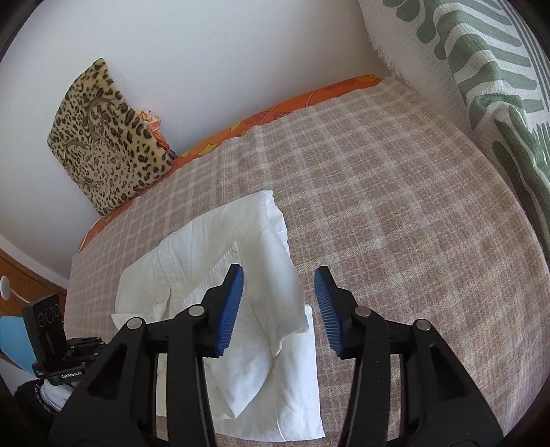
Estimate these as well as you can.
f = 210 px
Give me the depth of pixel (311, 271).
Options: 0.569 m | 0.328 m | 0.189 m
0.189 m
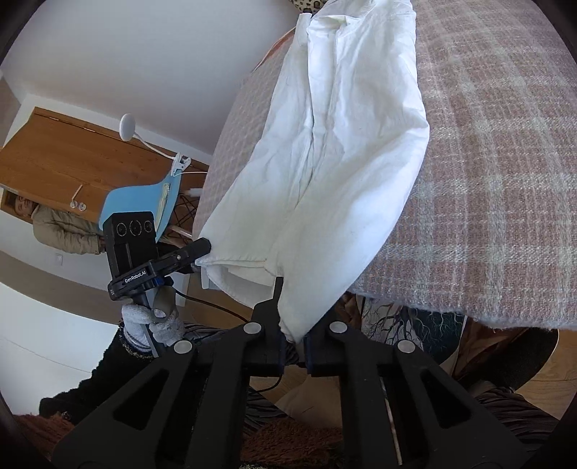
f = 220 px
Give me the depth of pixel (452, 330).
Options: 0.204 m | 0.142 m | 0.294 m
0.294 m
